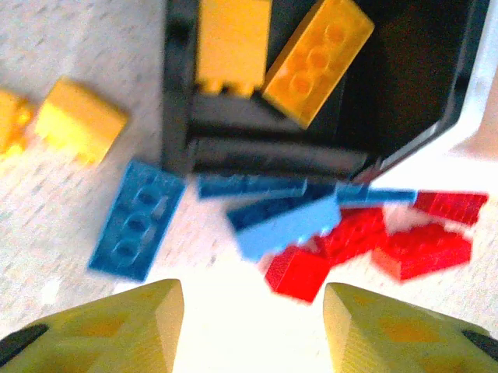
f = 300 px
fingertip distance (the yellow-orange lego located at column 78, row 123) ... 10.7cm.
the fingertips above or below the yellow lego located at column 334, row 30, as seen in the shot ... Below.
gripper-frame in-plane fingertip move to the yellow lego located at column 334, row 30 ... Right by 4.2cm, up by 7.4cm.
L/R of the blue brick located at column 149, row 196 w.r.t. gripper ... Left.
